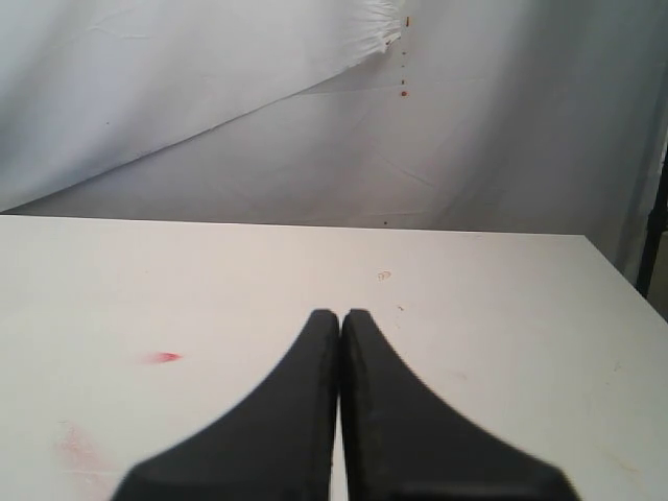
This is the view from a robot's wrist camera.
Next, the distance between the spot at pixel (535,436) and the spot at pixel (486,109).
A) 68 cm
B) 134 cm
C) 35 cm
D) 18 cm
A
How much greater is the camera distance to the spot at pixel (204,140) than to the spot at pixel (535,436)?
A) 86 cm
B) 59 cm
B
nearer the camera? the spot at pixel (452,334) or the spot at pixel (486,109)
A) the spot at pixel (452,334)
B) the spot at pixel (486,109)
A
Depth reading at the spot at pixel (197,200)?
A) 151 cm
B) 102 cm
B
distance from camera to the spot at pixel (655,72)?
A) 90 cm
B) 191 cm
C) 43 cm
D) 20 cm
A
